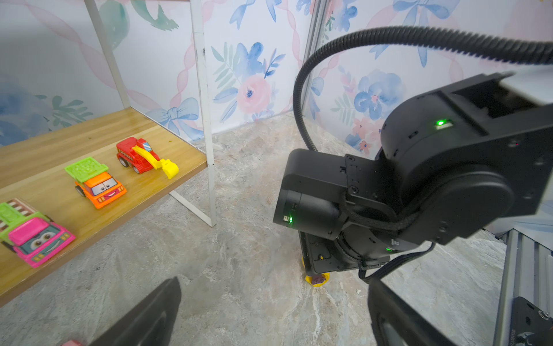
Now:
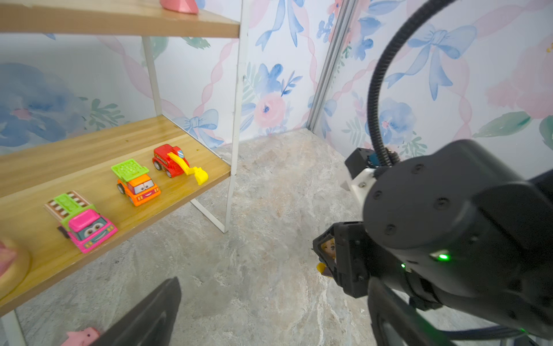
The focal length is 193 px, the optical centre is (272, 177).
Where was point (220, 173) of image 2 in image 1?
[195, 164]
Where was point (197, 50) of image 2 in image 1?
[165, 32]
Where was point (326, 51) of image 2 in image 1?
[308, 24]
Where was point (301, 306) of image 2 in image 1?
[295, 294]
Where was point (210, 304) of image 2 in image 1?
[200, 302]
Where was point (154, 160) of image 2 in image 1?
[118, 156]
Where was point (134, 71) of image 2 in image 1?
[96, 61]
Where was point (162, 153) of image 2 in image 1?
[126, 147]
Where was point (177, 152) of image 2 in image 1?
[143, 145]
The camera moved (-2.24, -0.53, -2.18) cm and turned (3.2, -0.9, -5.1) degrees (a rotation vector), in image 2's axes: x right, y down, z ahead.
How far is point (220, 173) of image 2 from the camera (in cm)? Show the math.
Same point in image 1: (195, 164)
Lens distortion: small
Without the rotation = (195, 164) rotated by (-3.2, 0.9, 5.1) degrees = (200, 168)
Parallax in x = 200 − 220 = -20 px
Pixels from centre = 200 − 272 = -72 px
Depth = (focal length × move right − pixels from centre × move ahead) / parallax = (193 × (-2.24) − (-72) × (-2.18)) / (-20) = (-432.32 − 156.96) / (-20) = -589.28 / (-20) = 29.5 cm
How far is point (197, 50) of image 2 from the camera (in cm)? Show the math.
Same point in image 1: (165, 32)
Lens distortion: small, but non-square pixels can throw off triangulation
Estimated depth ≈ 46.0 cm
